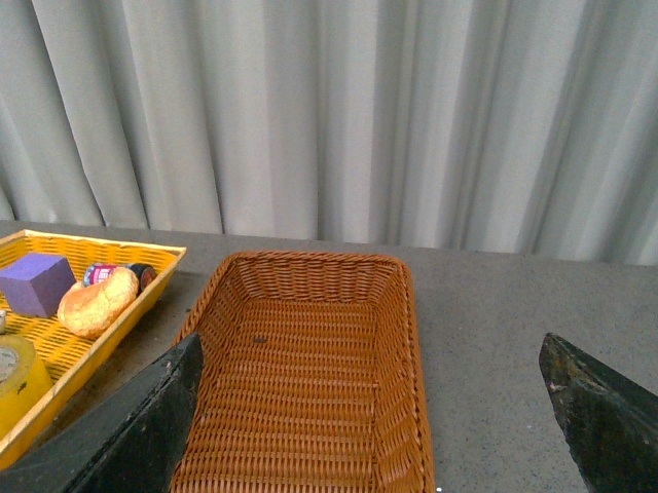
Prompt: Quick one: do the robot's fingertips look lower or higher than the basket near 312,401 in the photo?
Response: higher

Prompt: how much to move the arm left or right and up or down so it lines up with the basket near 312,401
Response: 2.6 cm to the left, 26.5 cm down

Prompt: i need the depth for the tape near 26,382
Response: 36.9 cm

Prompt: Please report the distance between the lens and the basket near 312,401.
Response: 40.9 cm

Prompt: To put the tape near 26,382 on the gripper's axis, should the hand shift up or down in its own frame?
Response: down

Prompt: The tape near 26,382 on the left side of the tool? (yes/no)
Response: yes

